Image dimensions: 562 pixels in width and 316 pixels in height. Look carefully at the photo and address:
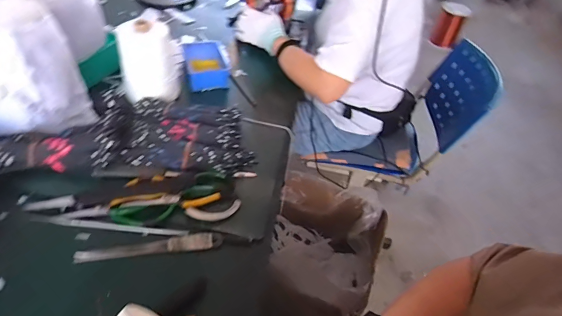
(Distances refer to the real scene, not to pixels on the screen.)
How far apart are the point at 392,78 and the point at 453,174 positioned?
109.2 cm

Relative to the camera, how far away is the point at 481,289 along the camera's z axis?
1.226 ft

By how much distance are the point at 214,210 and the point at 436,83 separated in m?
1.121

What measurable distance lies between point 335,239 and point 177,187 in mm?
715

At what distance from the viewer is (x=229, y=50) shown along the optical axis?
1.014m

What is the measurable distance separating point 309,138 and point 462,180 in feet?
3.901

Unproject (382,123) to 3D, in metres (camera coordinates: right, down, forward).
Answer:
(0.320, -0.108, 1.149)

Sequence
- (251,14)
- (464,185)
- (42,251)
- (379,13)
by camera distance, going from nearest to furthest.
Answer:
1. (42,251)
2. (379,13)
3. (251,14)
4. (464,185)

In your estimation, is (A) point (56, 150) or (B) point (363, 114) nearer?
(A) point (56, 150)

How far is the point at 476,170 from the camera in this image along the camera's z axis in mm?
1941

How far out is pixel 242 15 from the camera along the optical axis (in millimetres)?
989

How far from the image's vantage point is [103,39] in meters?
0.803

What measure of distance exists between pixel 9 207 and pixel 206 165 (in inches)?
12.55

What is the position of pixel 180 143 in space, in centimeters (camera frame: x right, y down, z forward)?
(-18.9, -2.7, 68.1)

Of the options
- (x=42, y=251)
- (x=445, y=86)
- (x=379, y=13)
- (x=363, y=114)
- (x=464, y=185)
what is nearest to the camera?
(x=42, y=251)

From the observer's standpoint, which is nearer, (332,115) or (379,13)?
(379,13)

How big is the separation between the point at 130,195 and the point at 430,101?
122.1 cm

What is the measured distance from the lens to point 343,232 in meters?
1.162

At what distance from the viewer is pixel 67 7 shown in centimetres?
69.9

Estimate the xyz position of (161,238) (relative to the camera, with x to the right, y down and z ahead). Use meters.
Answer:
(-0.188, 0.127, 0.569)

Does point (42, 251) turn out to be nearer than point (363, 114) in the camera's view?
Yes

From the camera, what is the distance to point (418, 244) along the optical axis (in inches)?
60.89

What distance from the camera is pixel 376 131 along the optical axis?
117.1cm
